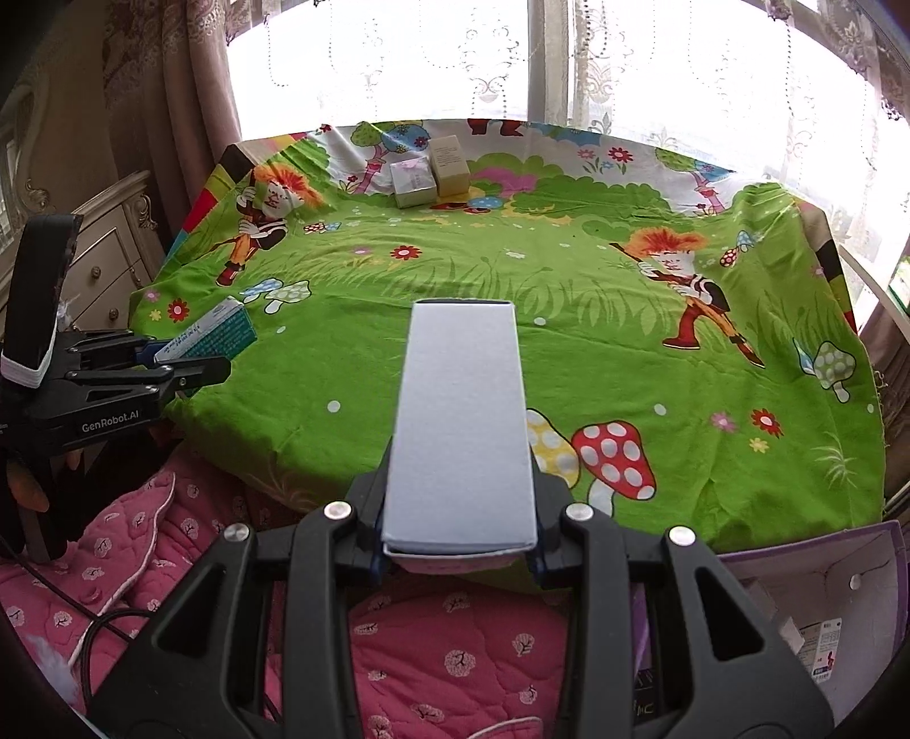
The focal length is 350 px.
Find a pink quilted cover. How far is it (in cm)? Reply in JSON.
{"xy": [455, 643], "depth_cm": 15.8}
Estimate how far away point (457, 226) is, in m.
0.456
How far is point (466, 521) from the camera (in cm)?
7.3
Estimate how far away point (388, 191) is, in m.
0.552
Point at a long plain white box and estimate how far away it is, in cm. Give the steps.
Pixel: (461, 410)
Edges: (393, 429), (526, 429)
Apparent size = 526 − 393 = 133 px
True size ≈ 3.5 cm
Distance from the camera = focal length × true size / apparent size = 350 × 3.5 / 133 = 9.2 cm
